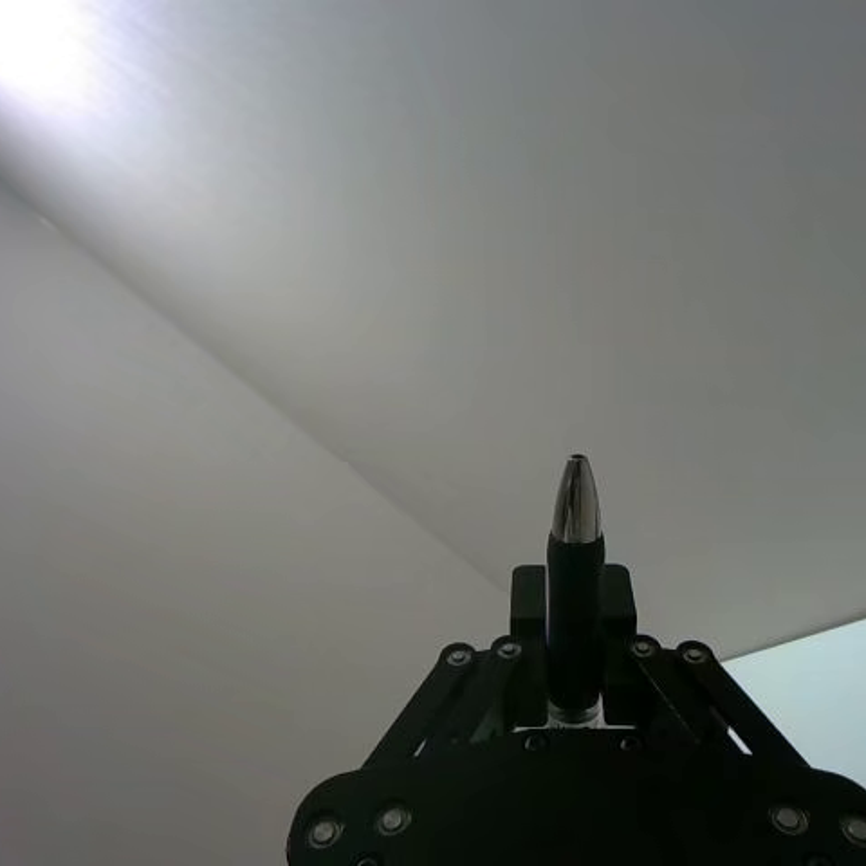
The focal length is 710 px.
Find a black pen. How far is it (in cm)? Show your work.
Location: (569, 576)
Opposite edges: (575, 455), (575, 709)
Size in the image = 709 - 455 = 254 px
Actual size ≈ 5.4 cm
Depth = focal length × actual size / size in the image = 710 × 5.4 / 254 = 15.1 cm
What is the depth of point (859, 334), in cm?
36.8
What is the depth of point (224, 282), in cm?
77.2
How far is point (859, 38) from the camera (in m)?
0.276
